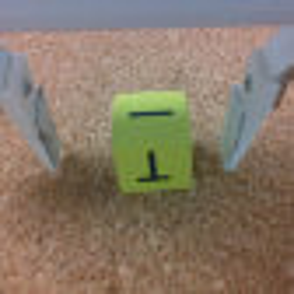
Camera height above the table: 6 in
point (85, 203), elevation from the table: 0 in
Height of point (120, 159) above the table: 1 in
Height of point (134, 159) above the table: 1 in
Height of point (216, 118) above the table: 0 in
